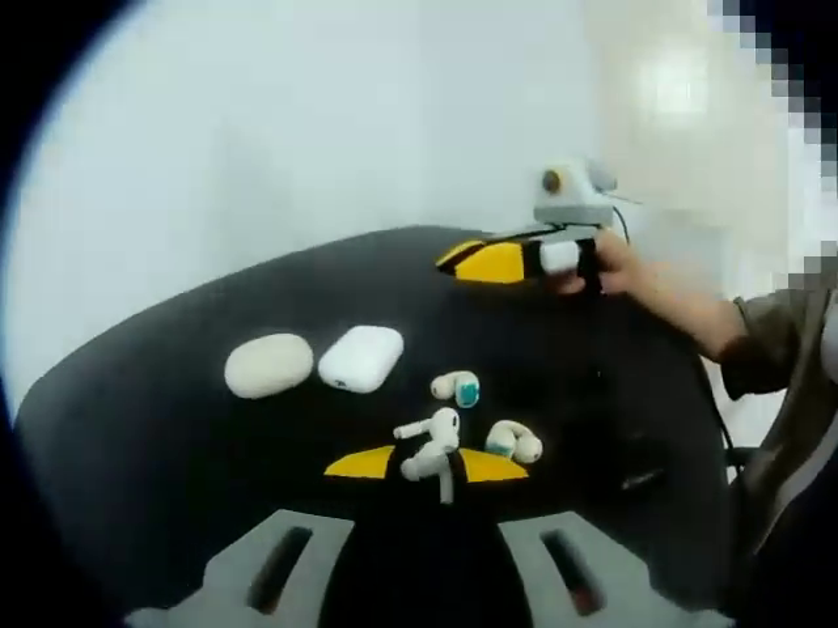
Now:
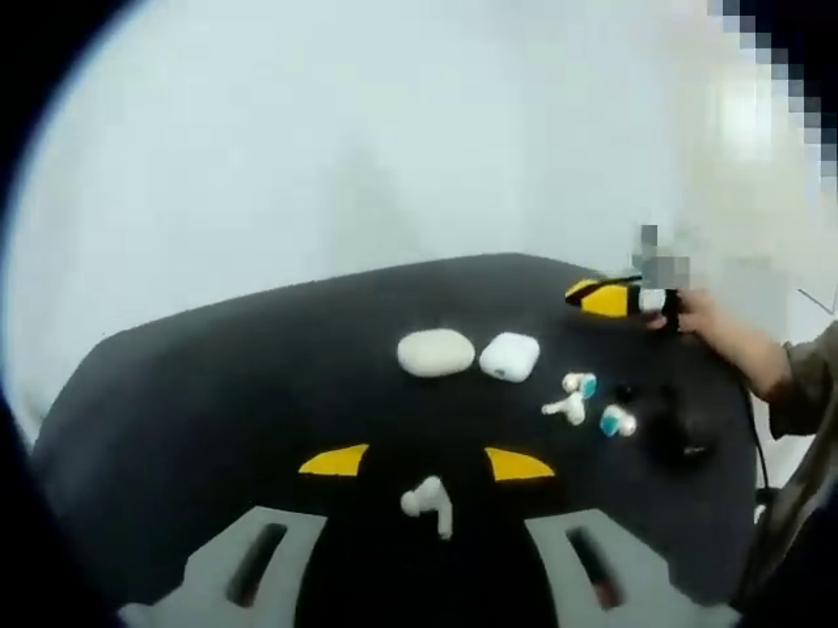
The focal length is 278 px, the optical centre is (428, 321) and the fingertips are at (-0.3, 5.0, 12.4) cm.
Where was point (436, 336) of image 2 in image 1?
[270, 344]
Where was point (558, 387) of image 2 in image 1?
[427, 395]
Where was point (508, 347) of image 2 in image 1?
[356, 346]
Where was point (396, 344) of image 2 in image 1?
[225, 359]
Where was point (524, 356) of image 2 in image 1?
[376, 357]
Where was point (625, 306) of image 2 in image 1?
[521, 268]
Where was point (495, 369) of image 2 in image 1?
[335, 379]
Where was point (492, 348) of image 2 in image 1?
[335, 351]
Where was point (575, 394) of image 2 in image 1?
[446, 407]
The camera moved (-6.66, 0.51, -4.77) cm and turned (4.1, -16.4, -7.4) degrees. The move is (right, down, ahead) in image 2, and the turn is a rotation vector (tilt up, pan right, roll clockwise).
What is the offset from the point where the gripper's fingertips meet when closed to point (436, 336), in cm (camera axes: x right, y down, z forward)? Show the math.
Same point in image 1: (270, 344)
Lens distortion: too large to triangulate
Depth by eye ≈ 23.2 cm
Right of the camera = (x - centre x) × depth / focal length = (436 - 428) × 23.2 / 278 = 0.7 cm
Down from the camera = (y - centre y) × depth / focal length = (336 - 321) × 23.2 / 278 = 1.3 cm
From the fingertips = (right, down, depth) - fingertips = (0.7, 1.3, 23.2) - (-0.3, 5.0, 12.4) = (1.0, -3.7, 10.8) cm
Would the fingertips close on that exact spot? no
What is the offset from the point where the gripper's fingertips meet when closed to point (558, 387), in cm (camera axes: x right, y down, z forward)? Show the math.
Same point in image 1: (427, 395)
Lens distortion: too large to triangulate
Depth by eye ≈ 20.2 cm
Right of the camera ≈ 10.5 cm
Down from the camera ≈ 5.3 cm
From the fingertips = (right, down, depth) - fingertips = (10.5, 5.3, 20.2) - (-0.3, 5.0, 12.4) = (10.8, 0.3, 7.8) cm
Would the fingertips close on that exact spot? no
